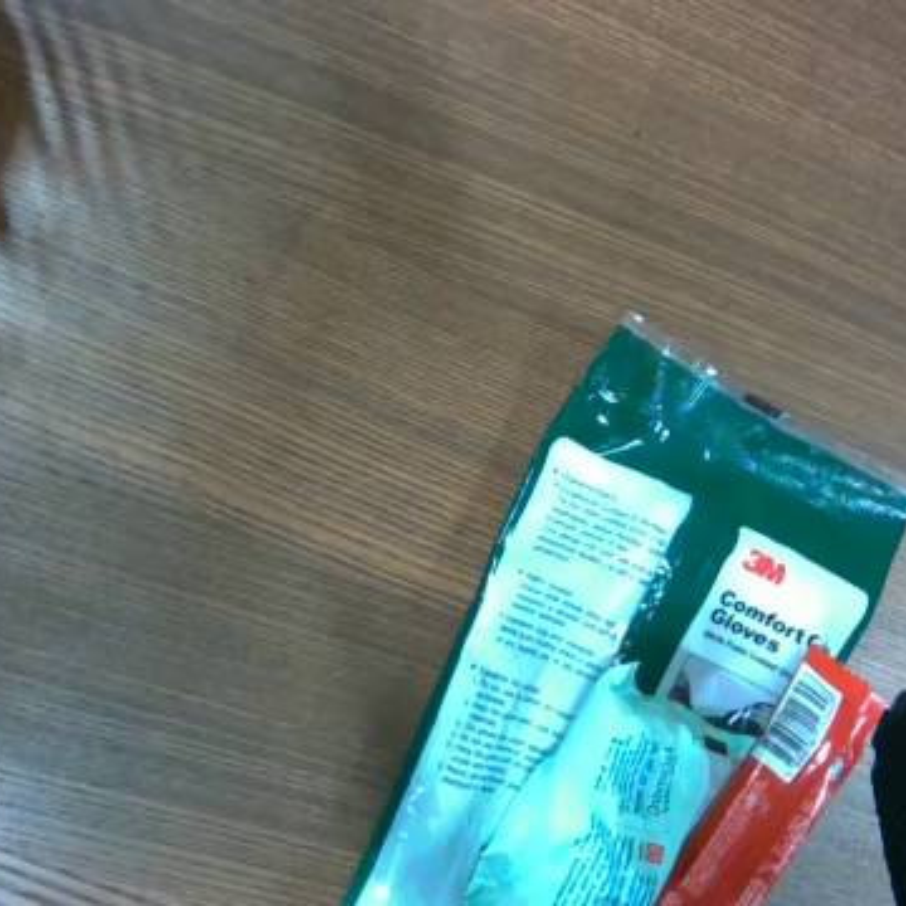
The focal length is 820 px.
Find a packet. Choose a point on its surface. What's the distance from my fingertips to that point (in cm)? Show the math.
Where the fingertips would meet: at (443, 744), depth ≈ 9.5 cm
Packet: at (768, 806), depth ≈ 23.8 cm
Forward = object depth - fingertip depth = 23.8 - 9.5 = 14.3 cm
Right of the fingertips ≈ 9.4 cm
Down from the fingertips ≈ 6.9 cm
Straight-line distance = sqrt(forward^2 + right^2 + down^2) = sqrt(14.3^2 + 9.4^2 + 6.9^2) = 18.5 cm
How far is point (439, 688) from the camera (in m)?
0.27
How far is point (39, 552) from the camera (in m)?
0.25
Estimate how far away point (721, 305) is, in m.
0.29
